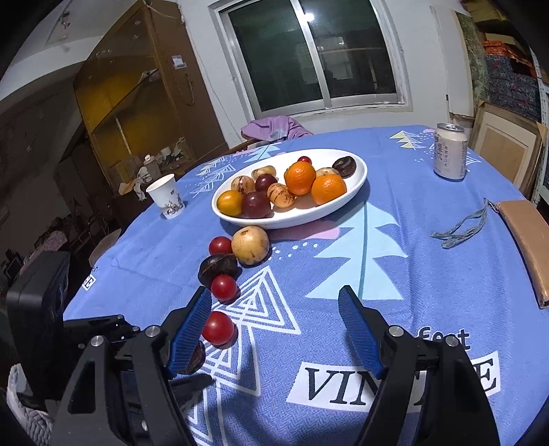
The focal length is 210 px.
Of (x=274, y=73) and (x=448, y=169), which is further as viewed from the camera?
(x=274, y=73)

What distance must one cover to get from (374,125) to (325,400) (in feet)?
4.840

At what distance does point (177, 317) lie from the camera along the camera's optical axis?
83mm

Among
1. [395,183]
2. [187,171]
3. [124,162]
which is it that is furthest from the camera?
[124,162]

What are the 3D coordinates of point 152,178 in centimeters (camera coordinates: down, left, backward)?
(-39.3, 86.3, -126.8)

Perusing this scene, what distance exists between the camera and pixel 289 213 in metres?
0.293

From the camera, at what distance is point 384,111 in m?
1.083

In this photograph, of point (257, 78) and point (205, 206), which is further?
point (257, 78)

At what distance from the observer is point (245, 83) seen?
1.285 m

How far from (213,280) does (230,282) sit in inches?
0.78

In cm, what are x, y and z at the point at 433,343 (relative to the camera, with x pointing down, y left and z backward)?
(5.0, -7.1, -6.6)

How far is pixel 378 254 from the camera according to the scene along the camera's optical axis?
20.1 centimetres

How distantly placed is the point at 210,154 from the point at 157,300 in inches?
51.23

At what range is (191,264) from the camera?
27.7 cm

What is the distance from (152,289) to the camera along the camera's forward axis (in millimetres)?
256

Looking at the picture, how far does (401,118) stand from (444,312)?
142.2 centimetres

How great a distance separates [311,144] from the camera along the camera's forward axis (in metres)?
0.548

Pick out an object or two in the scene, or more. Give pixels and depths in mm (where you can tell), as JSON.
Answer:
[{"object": "purple cloth", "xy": [275, 127], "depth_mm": 1106}, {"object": "brown flat box", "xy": [525, 247]}, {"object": "loose cord", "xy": [463, 230]}, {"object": "red fruit", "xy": [218, 328], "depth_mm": 160}]
